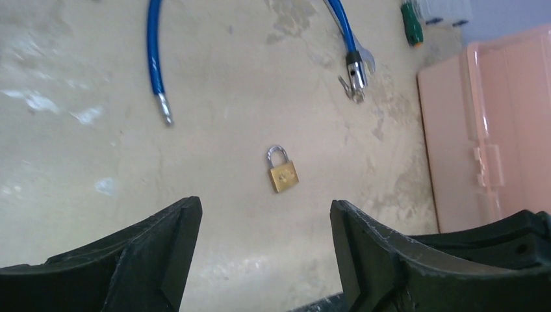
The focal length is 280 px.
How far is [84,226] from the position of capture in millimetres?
257

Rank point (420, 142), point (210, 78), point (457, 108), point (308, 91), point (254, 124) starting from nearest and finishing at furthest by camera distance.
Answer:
1. point (210, 78)
2. point (254, 124)
3. point (308, 91)
4. point (457, 108)
5. point (420, 142)

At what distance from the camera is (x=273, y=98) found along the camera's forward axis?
381mm

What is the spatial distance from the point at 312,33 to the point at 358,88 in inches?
4.44

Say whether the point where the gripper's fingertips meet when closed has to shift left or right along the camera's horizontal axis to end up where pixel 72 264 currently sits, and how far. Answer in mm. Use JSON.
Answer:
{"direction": "left", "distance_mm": 39}

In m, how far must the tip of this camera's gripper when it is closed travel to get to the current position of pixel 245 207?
0.20

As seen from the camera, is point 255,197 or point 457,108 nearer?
point 255,197

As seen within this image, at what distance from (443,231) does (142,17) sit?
627 millimetres

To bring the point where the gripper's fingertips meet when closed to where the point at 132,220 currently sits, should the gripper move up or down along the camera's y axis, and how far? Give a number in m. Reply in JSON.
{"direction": "down", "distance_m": 0.038}

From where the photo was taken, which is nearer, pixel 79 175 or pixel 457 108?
pixel 79 175

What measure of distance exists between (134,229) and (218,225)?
237mm

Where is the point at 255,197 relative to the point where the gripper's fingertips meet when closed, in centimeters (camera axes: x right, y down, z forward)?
(-2.3, 2.5, 20.6)

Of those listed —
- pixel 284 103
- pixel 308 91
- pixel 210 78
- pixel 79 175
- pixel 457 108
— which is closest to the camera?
pixel 79 175

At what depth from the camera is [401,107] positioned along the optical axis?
0.54 meters

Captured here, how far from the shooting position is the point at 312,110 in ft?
1.37

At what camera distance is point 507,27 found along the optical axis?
66.5 cm

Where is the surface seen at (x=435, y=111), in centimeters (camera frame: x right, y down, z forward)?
(30.1, -9.1, 53.8)

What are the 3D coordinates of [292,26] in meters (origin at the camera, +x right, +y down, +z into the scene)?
(0.018, -0.193, 0.407)

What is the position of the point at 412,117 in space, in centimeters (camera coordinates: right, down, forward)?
(26.4, -8.2, 55.4)

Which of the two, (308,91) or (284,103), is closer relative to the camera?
(284,103)

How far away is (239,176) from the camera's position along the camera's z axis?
345 millimetres

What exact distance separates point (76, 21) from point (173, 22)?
3.64 inches

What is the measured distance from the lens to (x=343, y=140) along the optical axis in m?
0.45

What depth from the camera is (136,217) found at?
0.28 meters

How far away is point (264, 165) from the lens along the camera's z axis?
1.197 ft

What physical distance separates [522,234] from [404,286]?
0.569ft

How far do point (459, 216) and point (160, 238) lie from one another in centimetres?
57.9
